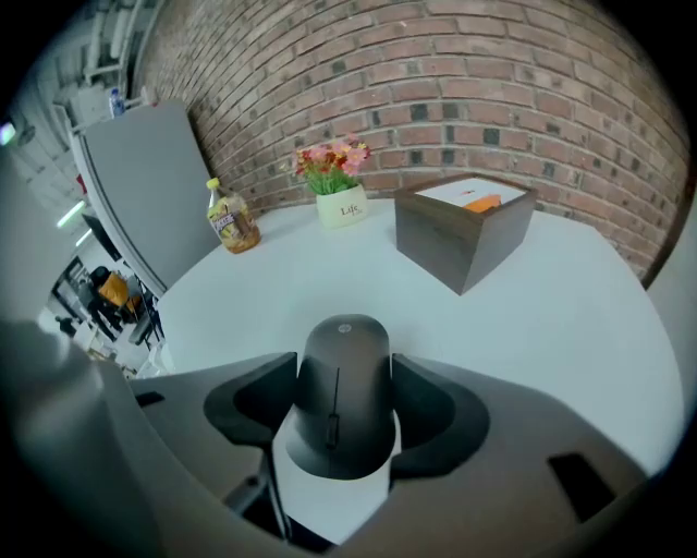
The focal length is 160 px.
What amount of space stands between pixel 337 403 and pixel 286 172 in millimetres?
713

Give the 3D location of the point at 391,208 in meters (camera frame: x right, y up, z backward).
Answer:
(0.117, 0.177, -0.408)

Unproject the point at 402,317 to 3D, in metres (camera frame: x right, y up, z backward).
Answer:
(0.061, -0.046, -0.174)

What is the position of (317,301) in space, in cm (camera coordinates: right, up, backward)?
(-4.0, -3.5, -21.9)

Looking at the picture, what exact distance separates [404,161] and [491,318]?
17.52 inches

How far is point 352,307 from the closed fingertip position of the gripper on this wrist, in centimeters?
9.4

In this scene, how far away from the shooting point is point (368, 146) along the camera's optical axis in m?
0.400

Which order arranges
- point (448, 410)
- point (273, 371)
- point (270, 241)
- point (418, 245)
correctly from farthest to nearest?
point (270, 241) > point (418, 245) > point (273, 371) > point (448, 410)

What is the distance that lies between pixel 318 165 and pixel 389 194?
268 mm

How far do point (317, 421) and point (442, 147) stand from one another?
1.800 feet

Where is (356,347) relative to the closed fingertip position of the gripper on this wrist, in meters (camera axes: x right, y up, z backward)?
(0.013, 0.010, 0.012)

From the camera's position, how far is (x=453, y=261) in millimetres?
162

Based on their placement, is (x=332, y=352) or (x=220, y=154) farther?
(x=220, y=154)

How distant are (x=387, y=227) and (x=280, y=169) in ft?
1.718

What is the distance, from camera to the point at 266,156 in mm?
533

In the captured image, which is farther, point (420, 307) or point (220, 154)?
point (220, 154)

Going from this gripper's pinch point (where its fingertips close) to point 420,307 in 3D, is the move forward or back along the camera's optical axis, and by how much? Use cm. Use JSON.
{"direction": "forward", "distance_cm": 7.0}

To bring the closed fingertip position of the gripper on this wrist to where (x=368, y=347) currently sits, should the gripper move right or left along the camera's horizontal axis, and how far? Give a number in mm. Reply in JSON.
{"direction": "right", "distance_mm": 20}

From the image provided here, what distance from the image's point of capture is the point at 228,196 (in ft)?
1.093

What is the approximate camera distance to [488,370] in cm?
10.8

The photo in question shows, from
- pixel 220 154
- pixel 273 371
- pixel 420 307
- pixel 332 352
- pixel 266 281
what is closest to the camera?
pixel 273 371

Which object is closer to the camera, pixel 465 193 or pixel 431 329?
pixel 431 329

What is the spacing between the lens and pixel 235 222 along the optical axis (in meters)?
0.359

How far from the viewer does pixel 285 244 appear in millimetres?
376

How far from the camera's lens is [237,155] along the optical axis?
56.9 cm

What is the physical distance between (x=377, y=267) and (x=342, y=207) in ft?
0.602

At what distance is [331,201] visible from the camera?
13.48 inches
